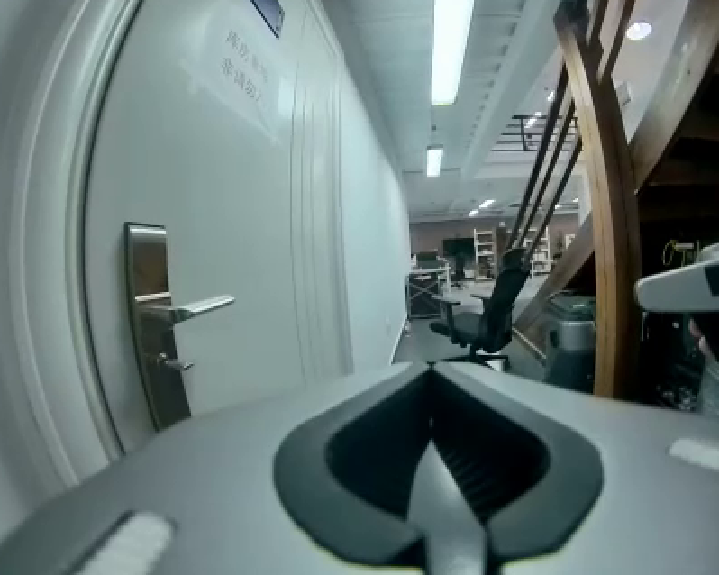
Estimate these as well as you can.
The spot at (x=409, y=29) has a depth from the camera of 123cm.
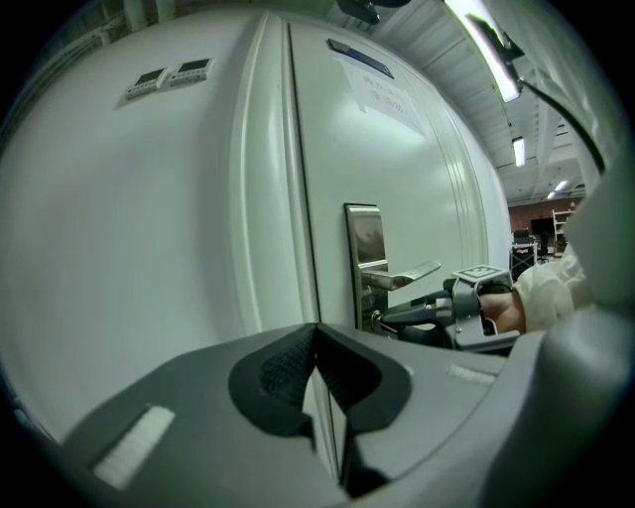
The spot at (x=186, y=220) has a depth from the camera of 15cm.
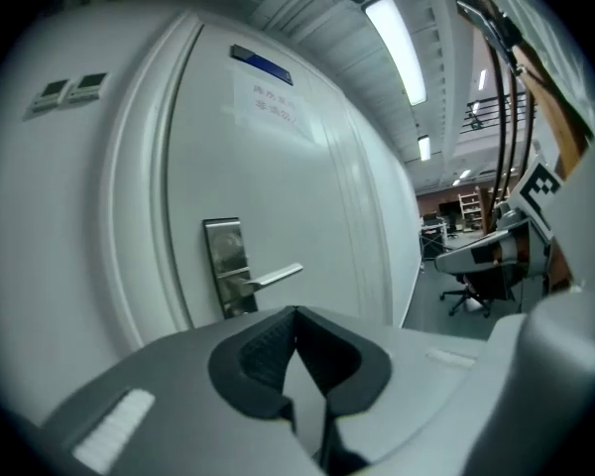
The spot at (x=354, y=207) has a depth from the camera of 62cm.
